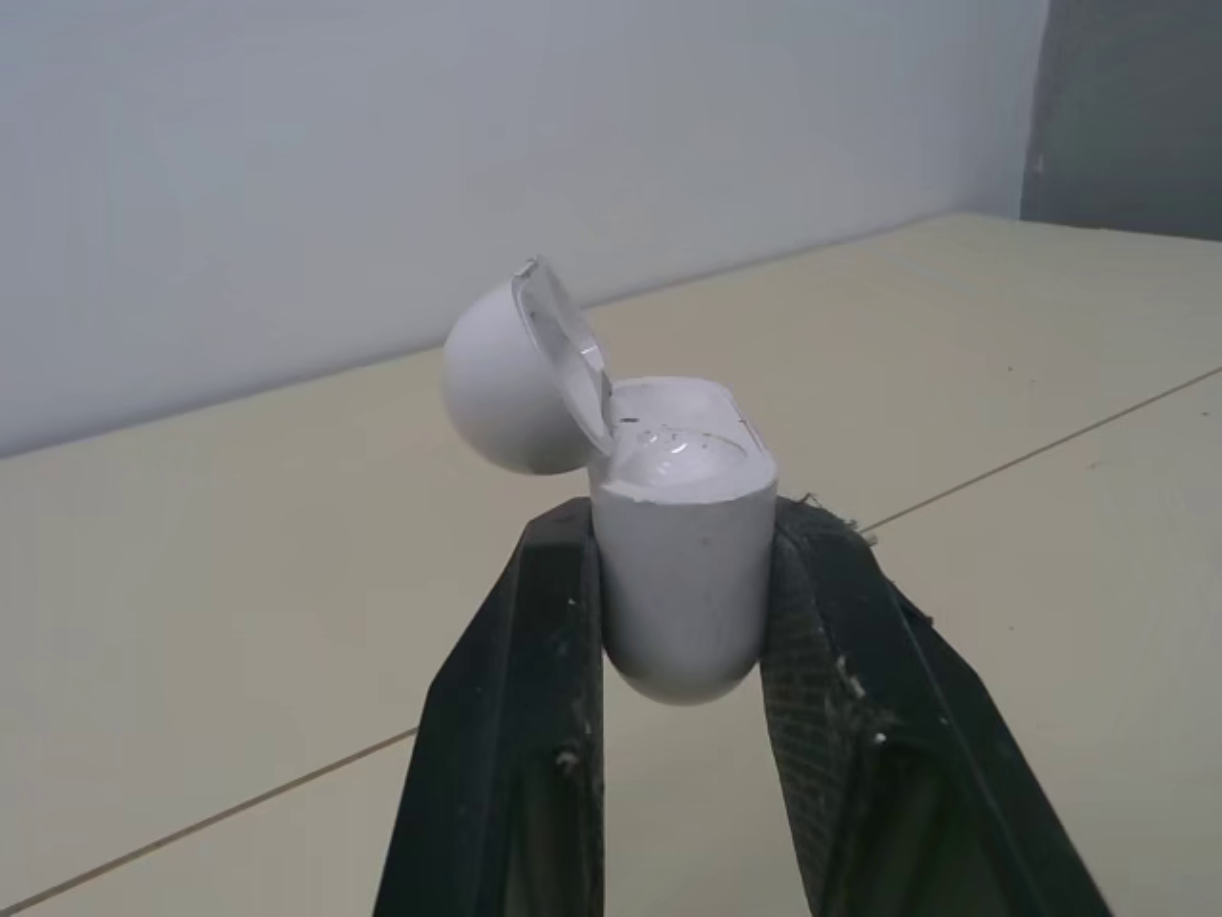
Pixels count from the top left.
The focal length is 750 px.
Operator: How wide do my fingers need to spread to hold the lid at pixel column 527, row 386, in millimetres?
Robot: approx. 18 millimetres
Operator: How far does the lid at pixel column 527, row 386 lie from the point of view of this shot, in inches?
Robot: approx. 2.8 inches
